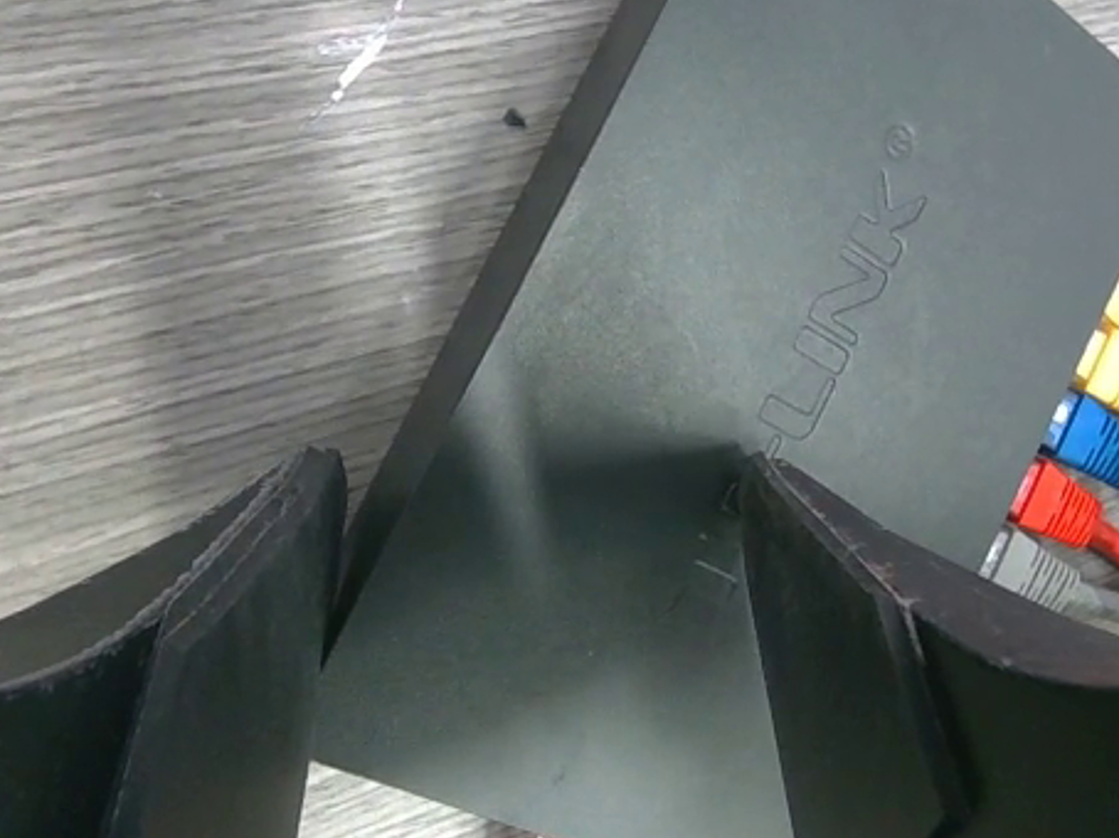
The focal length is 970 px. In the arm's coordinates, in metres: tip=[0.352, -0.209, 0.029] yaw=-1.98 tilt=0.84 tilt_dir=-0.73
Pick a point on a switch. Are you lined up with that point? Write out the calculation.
Switch: pixel (814, 181)
Going straight down, the gripper lands at: (545, 478)
Gap right in the picture ≈ 0.041 m
Gap up in the picture ≈ 0.046 m
Picture right, in the arm's axes = (cos(yaw), sin(yaw)) = (cos(-1.98), sin(-1.98)) = (-0.398, -0.917)
Picture up, in the arm's axes = (-sin(yaw), cos(yaw)) = (0.917, -0.398)
Move = gap right × picture right + gap up × picture up = 0.041 × (-0.398, -0.917) + 0.046 × (0.917, -0.398) = (0.026, -0.056) m
Goal = tip + move = (0.352, -0.209) + (0.026, -0.056) = (0.378, -0.265) m
Length of the move = √(0.026² + (-0.056)²) = 0.062 m
Lined up (within 0.02 m)? 0.062 ≥ 0.02, so no
